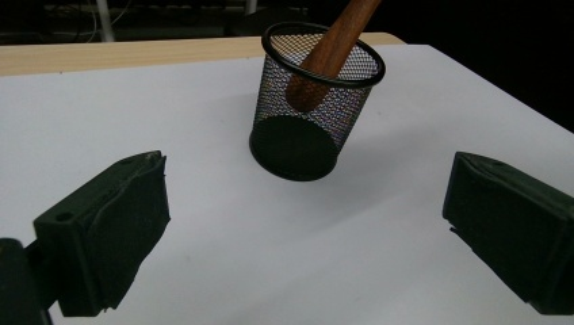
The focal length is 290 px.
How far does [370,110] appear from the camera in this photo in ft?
1.154

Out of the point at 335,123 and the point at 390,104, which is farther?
the point at 390,104

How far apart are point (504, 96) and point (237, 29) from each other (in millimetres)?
762

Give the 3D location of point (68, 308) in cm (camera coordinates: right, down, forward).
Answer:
(-4.7, 3.1, 6.2)

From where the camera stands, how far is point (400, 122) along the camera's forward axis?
34.8 centimetres

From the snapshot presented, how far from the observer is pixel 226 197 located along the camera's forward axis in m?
0.222

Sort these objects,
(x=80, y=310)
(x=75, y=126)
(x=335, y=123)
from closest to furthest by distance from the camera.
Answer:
(x=80, y=310) < (x=335, y=123) < (x=75, y=126)

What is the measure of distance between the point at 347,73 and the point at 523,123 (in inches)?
13.54

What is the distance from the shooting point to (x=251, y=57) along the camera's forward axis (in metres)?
0.417

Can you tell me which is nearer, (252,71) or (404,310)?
(404,310)

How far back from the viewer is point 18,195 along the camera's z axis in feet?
0.613

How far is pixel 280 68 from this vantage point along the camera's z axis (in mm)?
190

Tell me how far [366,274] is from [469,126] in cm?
28.0

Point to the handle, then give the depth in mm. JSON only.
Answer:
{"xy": [329, 52], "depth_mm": 204}

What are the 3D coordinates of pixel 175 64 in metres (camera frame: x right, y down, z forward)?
(-0.127, -0.112, 0.334)

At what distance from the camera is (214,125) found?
276mm

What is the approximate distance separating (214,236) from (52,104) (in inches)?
7.41

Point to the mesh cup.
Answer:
[312, 102]

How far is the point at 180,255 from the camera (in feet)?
0.604
